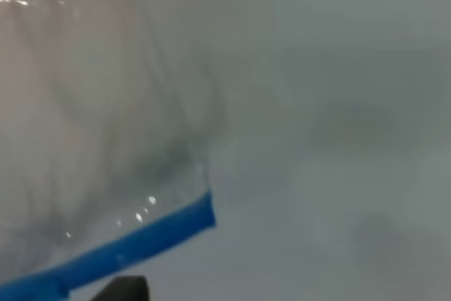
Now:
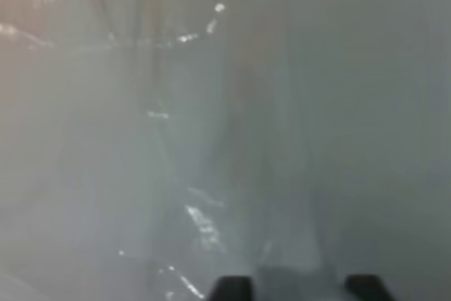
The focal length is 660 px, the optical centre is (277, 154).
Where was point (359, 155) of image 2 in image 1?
[180, 72]
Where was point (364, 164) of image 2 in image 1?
[184, 76]
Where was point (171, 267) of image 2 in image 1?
[69, 167]
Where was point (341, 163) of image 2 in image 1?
[171, 78]
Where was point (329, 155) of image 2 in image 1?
[163, 75]
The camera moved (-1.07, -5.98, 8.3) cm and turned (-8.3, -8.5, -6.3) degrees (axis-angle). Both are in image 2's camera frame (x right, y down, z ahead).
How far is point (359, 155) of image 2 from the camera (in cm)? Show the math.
Same point in image 1: (180, 72)
Lens distortion: small
With the camera's turn undone = (180, 72) rotated by (8.3, 8.5, 6.3) degrees = (292, -31)
Shift in y = -31 − 155 = -186 px
Pixels from centre = -31 − 154 = -185 px
Depth = (focal length × move down − pixels from centre × move ahead) ÷ shift = (660 × (-5.98) − (-185) × 8.3) ÷ (-186) = (-3946.8 − (-1535.5)) ÷ (-186) = -2411.3 ÷ (-186) = 13.0 cm
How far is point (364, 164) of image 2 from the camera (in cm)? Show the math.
Same point in image 1: (184, 76)
Lens distortion: small
With the camera's turn undone = (184, 76) rotated by (8.3, 8.5, 6.3) degrees = (296, -27)
Shift in y = -27 − 164 = -191 px
Pixels from centre = -27 − 154 = -181 px
Depth = (focal length × move down − pixels from centre × move ahead) ÷ shift = (660 × (-5.98) − (-181) × 8.3) ÷ (-191) = (-3946.8 − (-1502.3)) ÷ (-191) = -2444.5 ÷ (-191) = 12.8 cm
